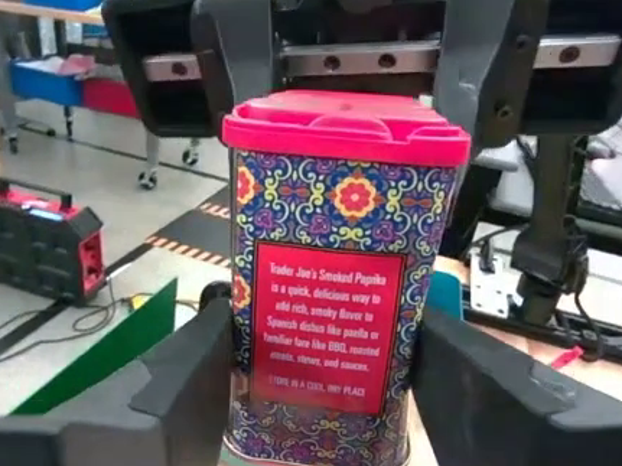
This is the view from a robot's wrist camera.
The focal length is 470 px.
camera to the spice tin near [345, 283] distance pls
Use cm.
9.0 centimeters.
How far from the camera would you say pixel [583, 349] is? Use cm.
65.9 centimeters.
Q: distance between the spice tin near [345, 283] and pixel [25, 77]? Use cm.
381.7 centimeters.
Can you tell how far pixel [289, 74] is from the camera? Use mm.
175 millimeters.
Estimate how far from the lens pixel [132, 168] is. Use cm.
332.6 centimeters.
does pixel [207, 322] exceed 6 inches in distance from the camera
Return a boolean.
False
